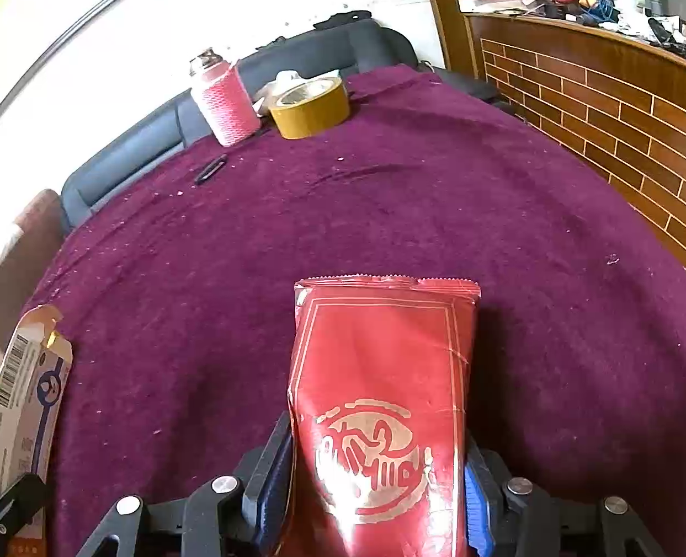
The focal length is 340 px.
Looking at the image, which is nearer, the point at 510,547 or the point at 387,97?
the point at 510,547

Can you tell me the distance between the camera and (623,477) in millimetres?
86

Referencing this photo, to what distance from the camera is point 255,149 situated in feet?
1.509

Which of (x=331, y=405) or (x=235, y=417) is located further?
(x=235, y=417)

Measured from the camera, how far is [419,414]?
0.093 metres

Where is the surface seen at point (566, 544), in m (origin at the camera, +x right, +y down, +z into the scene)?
(0.054, 0.062, 0.049)

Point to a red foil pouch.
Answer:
(385, 392)

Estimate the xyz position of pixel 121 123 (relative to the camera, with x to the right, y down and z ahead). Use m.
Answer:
(-1.165, -0.865, 1.370)

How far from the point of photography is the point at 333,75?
0.471 metres

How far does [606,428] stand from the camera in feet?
0.339

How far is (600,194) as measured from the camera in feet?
0.635

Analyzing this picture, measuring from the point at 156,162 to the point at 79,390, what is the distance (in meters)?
1.420

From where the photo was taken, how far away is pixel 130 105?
133.4cm

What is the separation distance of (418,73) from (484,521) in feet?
1.966

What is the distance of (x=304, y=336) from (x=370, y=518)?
6.5 centimetres

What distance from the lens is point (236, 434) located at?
16.3 centimetres

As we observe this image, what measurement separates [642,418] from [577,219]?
13.7 cm

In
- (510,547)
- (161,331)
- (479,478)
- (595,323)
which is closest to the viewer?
(510,547)
